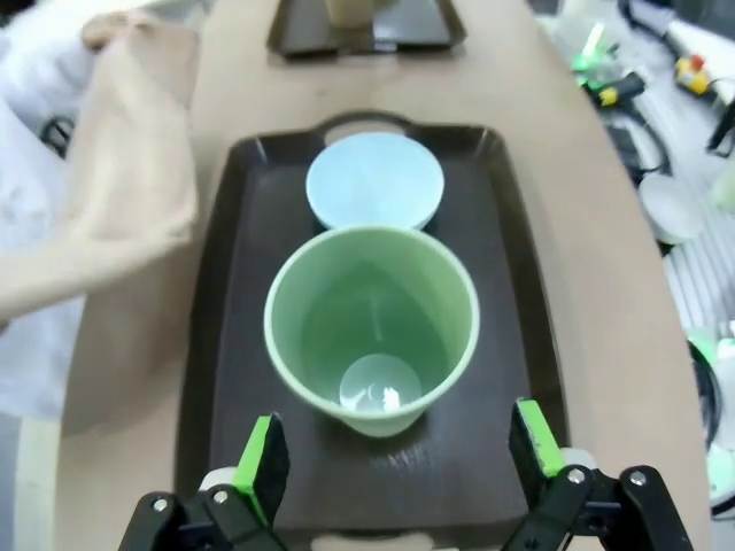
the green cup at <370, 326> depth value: 27 centimetres
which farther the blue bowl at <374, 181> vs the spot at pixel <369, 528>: the blue bowl at <374, 181>
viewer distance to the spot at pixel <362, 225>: 19 centimetres
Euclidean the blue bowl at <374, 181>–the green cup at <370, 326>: 13 centimetres
